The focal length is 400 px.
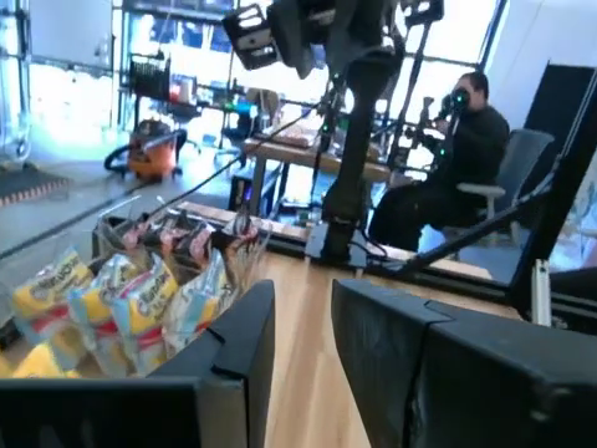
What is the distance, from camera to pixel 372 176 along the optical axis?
223.3 centimetres

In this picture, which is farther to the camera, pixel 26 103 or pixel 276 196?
pixel 26 103

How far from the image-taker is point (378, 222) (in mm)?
2209

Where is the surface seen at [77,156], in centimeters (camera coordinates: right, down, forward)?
(-241.1, -74.1, 419.7)

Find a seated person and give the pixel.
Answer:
(474,125)

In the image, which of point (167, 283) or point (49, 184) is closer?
point (167, 283)

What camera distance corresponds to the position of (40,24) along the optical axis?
400.0cm

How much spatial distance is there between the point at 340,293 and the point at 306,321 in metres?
0.55

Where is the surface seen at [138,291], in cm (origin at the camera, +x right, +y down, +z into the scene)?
(-17.2, 7.3, 41.9)

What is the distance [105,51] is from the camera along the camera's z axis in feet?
13.35

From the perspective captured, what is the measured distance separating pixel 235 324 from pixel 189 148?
478.8cm

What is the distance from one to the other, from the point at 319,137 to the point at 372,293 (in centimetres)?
250.6

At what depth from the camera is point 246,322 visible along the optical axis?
7.6 cm

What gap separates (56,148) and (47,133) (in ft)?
1.11

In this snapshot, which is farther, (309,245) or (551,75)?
(551,75)

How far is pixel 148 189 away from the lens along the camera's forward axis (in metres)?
3.70

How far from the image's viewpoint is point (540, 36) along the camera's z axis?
3.80 metres

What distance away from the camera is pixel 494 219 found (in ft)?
2.64
